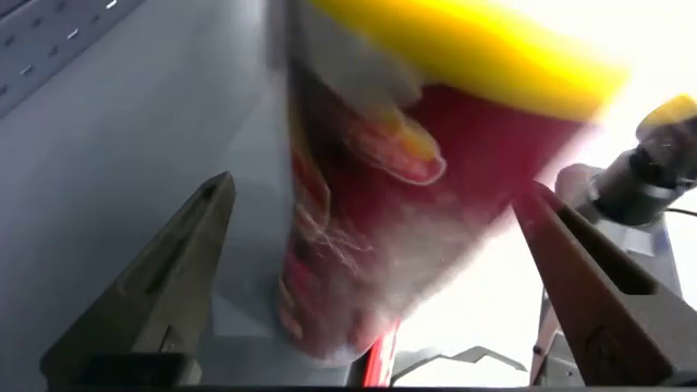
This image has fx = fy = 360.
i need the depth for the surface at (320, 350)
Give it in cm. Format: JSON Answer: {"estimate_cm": 18.3}
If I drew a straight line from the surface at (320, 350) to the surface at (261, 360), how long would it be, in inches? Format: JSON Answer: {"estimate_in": 1.6}
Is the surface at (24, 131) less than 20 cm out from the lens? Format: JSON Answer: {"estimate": false}
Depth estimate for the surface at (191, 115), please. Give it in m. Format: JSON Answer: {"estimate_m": 0.289}
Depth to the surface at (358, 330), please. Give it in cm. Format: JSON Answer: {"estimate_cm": 15.8}
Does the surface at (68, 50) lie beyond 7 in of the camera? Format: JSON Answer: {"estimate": true}
